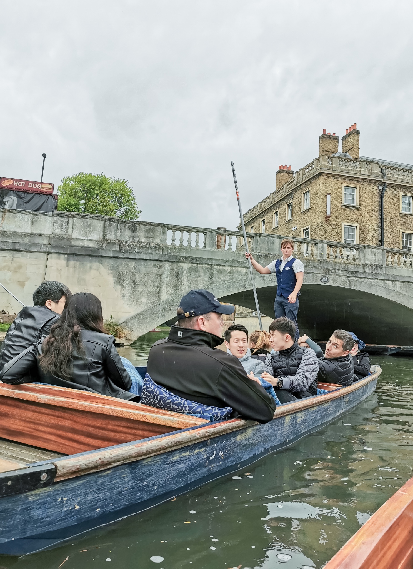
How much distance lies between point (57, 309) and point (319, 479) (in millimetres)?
2137

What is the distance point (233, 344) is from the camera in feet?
12.0

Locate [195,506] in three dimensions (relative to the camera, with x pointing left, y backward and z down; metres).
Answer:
(0.05, -2.21, 1.10)

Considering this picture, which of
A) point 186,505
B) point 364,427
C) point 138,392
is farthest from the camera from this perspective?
point 364,427

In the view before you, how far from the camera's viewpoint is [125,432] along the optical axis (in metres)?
2.19

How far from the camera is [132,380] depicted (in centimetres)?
310

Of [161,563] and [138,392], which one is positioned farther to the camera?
[138,392]

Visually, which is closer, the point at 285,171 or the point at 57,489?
the point at 57,489

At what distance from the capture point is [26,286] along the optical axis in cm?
995

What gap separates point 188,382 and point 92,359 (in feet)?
1.98

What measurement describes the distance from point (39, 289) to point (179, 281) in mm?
7704

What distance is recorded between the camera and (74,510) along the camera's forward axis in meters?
1.72

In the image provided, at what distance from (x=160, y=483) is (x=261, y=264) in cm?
971

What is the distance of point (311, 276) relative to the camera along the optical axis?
12.4 m

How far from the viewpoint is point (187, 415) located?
2.36m

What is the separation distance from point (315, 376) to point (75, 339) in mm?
2291

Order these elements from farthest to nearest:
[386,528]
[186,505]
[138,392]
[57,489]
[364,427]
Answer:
1. [364,427]
2. [138,392]
3. [186,505]
4. [57,489]
5. [386,528]

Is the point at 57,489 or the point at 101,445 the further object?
the point at 101,445

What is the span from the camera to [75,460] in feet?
5.37

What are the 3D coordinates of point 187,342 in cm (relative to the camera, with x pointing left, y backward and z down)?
(10, -241, 31)

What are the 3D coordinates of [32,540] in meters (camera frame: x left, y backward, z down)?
(0.64, -1.62, 0.93)

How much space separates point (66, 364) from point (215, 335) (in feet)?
2.88

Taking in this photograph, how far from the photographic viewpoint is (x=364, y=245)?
13625 millimetres
